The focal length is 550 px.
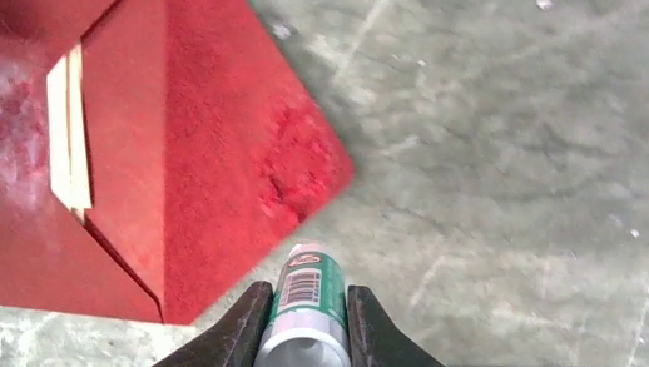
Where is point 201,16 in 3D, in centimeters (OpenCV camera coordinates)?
(-4.7, -6.4, 21.5)

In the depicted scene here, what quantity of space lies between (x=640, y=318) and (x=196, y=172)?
19.3 centimetres

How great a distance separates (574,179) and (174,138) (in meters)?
0.162

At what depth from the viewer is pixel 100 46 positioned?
22.6 centimetres

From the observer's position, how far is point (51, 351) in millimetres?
258

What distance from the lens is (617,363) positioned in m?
0.222

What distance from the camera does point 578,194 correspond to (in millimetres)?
212

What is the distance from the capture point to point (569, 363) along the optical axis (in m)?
0.225

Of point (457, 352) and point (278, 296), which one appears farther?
point (457, 352)

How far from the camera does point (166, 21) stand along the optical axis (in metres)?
0.220

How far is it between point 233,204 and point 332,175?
4.2 cm

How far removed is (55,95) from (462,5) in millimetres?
167

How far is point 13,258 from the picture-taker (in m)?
0.247

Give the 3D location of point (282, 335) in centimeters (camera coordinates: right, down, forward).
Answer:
(-0.8, 3.1, 10.8)

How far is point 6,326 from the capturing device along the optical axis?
258 millimetres

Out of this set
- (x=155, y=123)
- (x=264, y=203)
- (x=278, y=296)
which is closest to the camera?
(x=278, y=296)

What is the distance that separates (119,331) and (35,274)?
46 millimetres

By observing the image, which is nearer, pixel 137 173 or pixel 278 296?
pixel 278 296

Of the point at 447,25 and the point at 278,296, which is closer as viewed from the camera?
the point at 278,296

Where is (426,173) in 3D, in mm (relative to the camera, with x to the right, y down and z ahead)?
(41, -4, 219)

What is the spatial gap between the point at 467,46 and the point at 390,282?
0.099 meters

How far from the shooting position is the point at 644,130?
0.673 ft

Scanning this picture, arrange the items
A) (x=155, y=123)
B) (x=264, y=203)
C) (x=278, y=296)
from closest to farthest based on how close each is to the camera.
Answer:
(x=278, y=296)
(x=264, y=203)
(x=155, y=123)
